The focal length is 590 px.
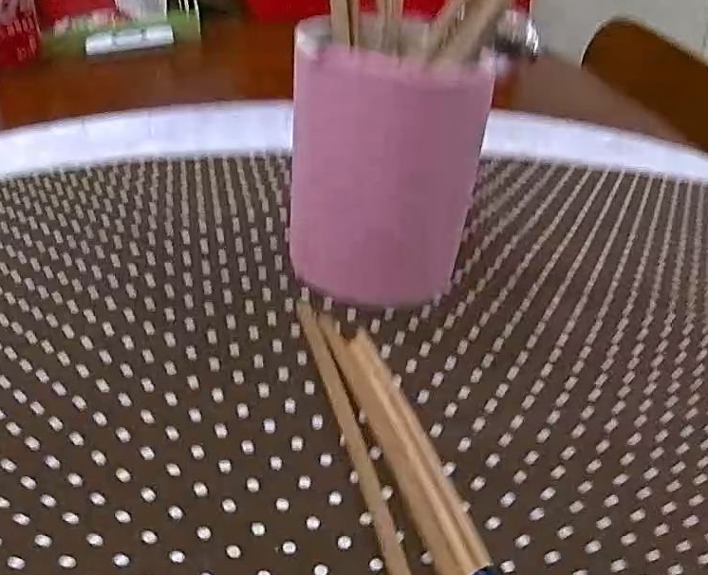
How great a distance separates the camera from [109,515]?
16.2 cm

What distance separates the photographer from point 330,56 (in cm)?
20.2

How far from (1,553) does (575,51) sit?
1.216m

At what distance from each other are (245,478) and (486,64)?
18.2 cm

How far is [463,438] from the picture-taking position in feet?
0.680

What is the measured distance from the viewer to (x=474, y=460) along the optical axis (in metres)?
0.199

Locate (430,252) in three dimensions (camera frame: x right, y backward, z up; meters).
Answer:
(0.033, -0.251, 0.015)

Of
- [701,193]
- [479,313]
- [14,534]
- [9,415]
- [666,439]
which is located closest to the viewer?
[14,534]

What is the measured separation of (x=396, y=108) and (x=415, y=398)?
10.7 centimetres

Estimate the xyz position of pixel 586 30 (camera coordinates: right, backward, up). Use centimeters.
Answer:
(48.5, -103.3, 52.7)

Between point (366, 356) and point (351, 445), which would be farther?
point (366, 356)

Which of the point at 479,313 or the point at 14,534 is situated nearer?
the point at 14,534

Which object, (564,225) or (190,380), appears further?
(564,225)

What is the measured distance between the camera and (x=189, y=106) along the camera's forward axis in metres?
0.439

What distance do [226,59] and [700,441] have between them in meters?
0.526

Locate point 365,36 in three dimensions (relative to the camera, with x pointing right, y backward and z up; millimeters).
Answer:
(10, -250, 115)

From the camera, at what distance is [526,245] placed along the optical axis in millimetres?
319

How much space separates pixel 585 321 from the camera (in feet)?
0.893

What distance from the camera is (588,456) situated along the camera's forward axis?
207 mm

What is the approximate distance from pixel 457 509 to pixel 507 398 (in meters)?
0.062

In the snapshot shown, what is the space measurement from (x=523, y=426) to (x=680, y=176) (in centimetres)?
37.0

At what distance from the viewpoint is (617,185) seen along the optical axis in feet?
1.351

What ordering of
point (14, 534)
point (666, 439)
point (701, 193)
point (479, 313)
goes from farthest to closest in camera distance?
point (701, 193), point (479, 313), point (666, 439), point (14, 534)
